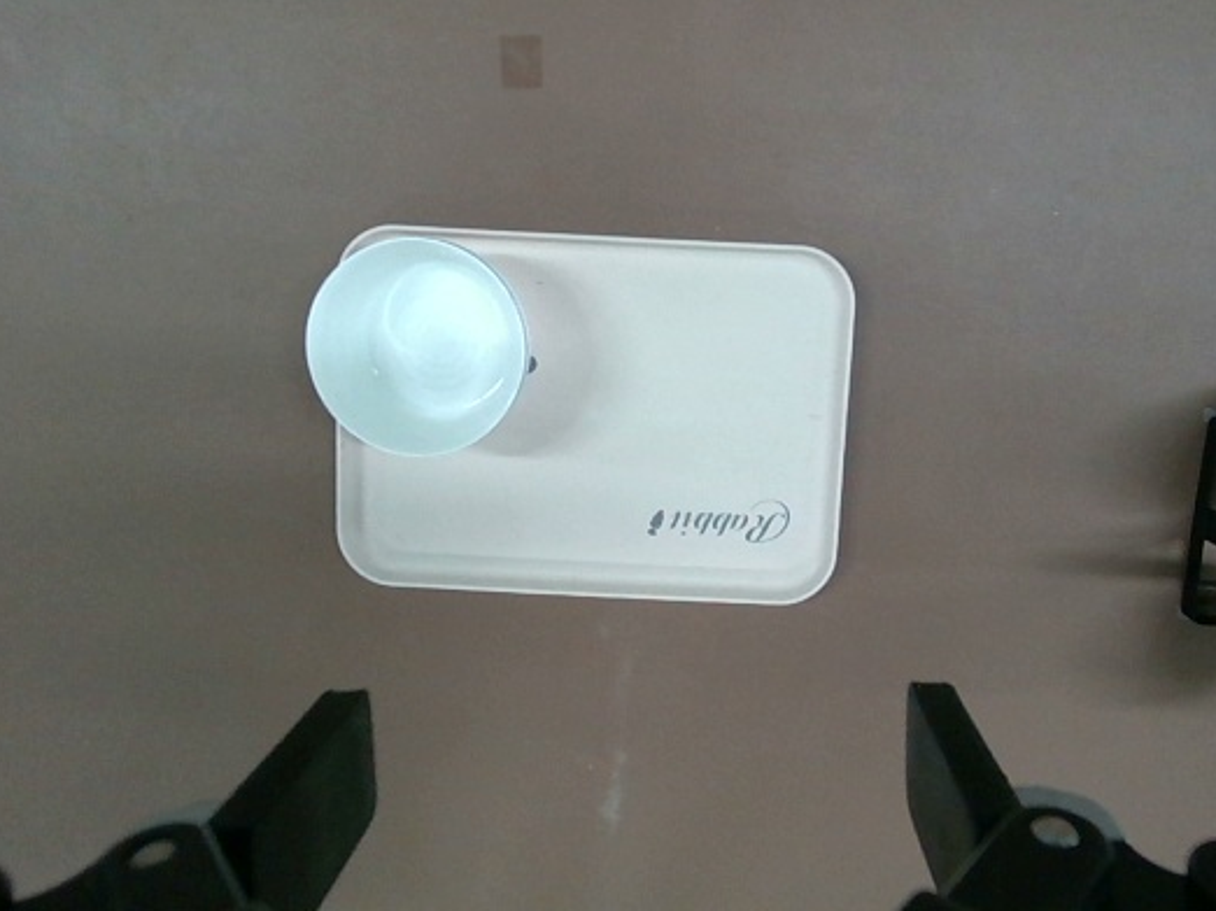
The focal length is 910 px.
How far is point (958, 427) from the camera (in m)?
0.55
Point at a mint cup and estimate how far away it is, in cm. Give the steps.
Position in the image: (418, 334)
Endpoints: (416, 238), (416, 455)
Span in the image = 455 - 238 = 217 px
Real span ≈ 12.0 cm
Distance from the camera = focal length × real span / span in the image = 910 × 12.0 / 217 = 50.3 cm
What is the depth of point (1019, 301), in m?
0.54
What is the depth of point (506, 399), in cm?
50.1
